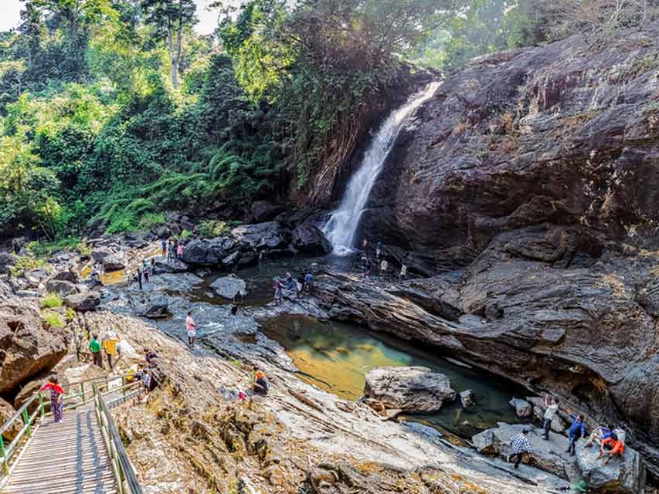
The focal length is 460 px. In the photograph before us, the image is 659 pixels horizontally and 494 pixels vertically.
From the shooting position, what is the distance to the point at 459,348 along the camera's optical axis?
15982 mm

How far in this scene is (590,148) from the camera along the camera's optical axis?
1664 cm

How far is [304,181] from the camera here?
32.3 metres

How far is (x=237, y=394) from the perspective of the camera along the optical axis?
1253 cm

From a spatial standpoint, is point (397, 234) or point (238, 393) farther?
point (397, 234)

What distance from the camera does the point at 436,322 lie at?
16.9 meters

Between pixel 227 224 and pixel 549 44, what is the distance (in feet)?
74.1

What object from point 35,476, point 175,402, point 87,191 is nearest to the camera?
point 35,476

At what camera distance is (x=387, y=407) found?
43.2 feet

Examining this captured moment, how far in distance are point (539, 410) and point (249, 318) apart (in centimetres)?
1164

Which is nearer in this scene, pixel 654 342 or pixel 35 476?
pixel 35 476

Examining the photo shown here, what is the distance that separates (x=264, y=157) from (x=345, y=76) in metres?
9.92

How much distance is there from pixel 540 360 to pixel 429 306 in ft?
16.1

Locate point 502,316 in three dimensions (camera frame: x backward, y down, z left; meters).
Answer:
(-16.19, 2.48, -6.13)

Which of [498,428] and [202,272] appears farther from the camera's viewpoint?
[202,272]

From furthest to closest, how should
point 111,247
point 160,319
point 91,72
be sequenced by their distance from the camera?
point 91,72
point 111,247
point 160,319

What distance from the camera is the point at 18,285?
23391mm

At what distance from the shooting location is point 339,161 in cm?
3061

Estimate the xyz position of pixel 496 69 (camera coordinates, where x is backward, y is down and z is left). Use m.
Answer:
(-24.57, -9.58, -8.97)

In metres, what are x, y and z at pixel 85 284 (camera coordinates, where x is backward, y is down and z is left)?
(-23.48, 1.93, 12.60)

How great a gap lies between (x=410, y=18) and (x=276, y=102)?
1120cm

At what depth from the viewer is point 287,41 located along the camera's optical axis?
29.9 metres

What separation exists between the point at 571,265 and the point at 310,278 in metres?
11.3
